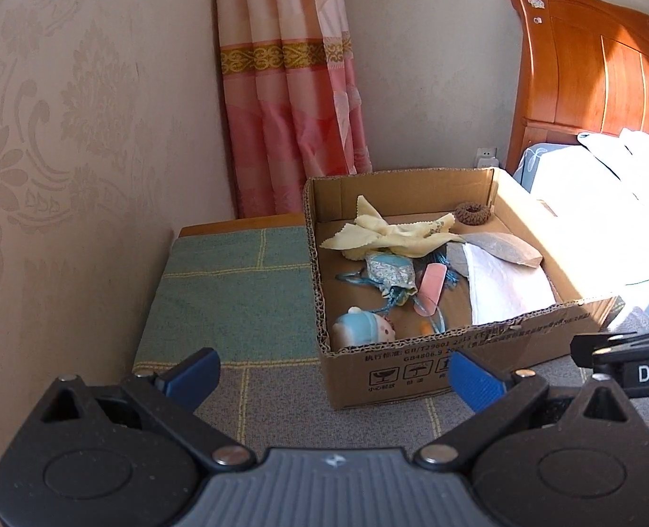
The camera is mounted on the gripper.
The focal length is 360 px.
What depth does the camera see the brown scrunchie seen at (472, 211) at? Around 16.6 inches.
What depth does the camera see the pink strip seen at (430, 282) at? Around 12.6 inches.
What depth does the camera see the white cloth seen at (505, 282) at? Around 11.6 inches.
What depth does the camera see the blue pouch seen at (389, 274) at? Around 11.9 inches.
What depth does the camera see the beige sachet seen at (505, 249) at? Around 12.3 inches.
